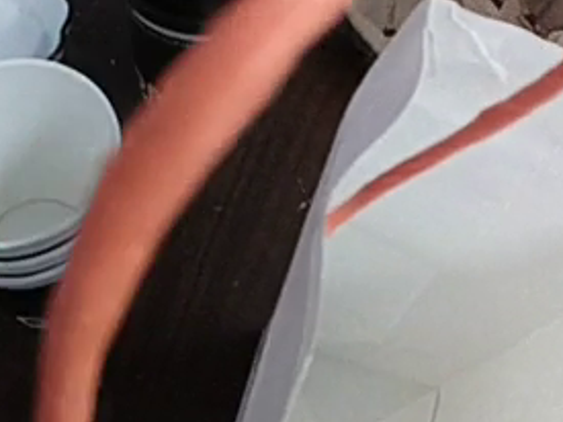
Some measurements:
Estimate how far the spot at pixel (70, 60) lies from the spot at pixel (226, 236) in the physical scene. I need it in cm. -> Roughly 16.6 centimetres
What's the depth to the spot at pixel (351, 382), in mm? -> Roughly 381 millimetres
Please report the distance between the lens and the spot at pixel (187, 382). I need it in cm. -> Roughly 36.6 centimetres
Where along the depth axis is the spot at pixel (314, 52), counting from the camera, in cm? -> Roughly 49.1 centimetres
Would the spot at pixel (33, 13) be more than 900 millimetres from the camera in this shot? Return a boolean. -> False
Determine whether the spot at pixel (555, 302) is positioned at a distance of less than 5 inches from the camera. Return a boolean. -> False
